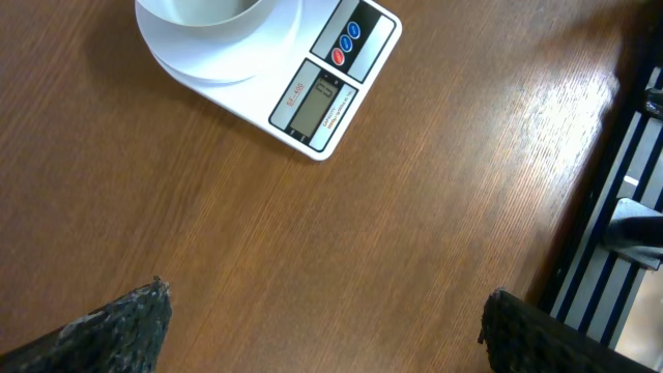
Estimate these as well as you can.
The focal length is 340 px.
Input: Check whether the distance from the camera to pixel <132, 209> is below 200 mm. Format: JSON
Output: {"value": false}
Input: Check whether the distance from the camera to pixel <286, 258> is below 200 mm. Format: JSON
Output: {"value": false}
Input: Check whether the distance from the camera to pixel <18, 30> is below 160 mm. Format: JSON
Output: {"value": false}
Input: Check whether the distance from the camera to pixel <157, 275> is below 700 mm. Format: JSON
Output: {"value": true}
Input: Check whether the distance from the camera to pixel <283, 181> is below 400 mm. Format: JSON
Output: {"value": true}
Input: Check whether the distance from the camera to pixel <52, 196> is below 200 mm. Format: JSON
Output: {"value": false}
